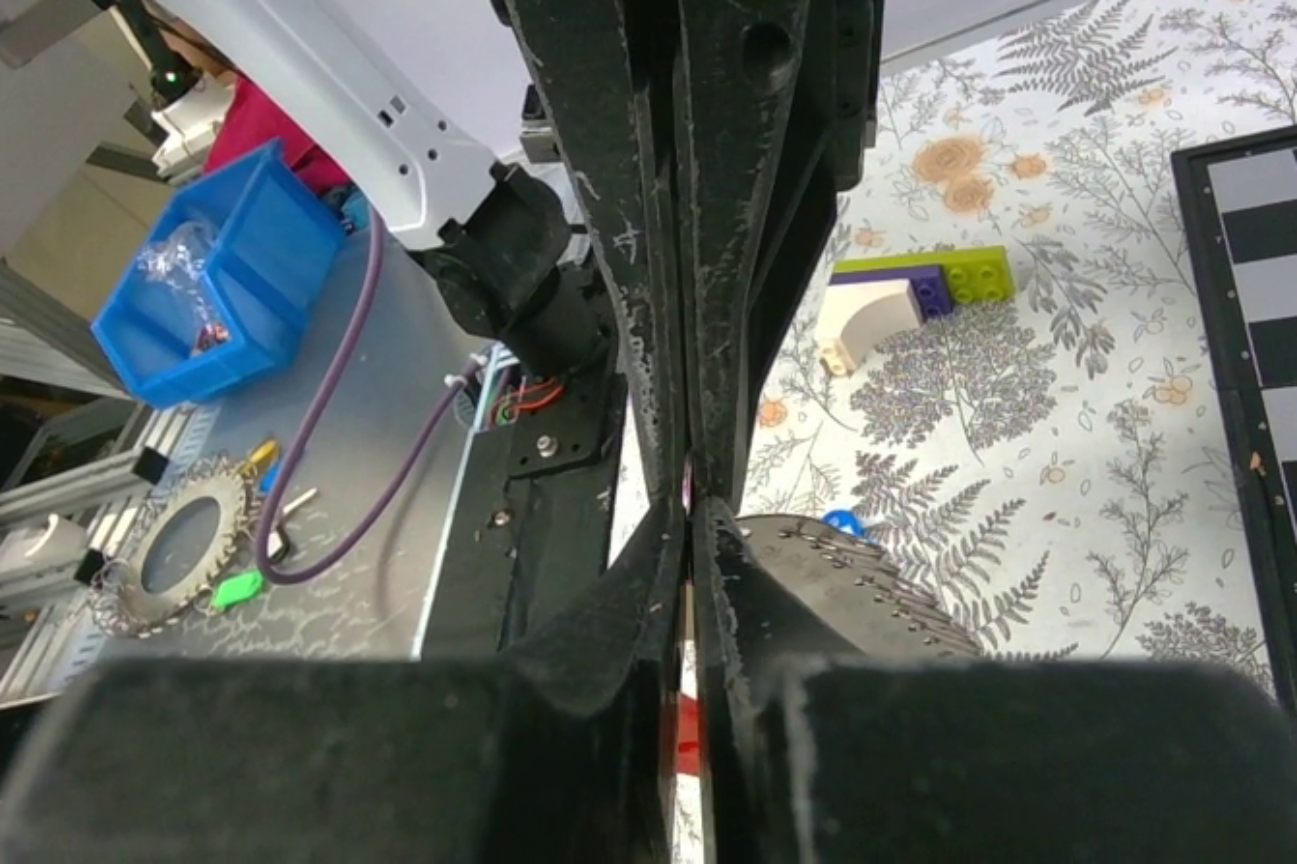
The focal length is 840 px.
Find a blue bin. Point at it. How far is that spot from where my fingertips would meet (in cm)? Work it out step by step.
Where the fingertips would meet: pixel (689, 512), depth ≈ 14.9 cm
Blue bin: pixel (279, 240), depth ≈ 80.3 cm
Forward = object depth - fingertip depth = 80.3 - 14.9 = 65.4 cm
Right of the fingertips ≈ -40.0 cm
Down from the fingertips ≈ -18.2 cm
Total distance = √(forward² + right² + down²) = √(65.4² + (-40.0)² + (-18.2)²) = 78.8 cm
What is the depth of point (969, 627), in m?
0.365
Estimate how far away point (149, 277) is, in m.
0.788
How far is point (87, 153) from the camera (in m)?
2.185
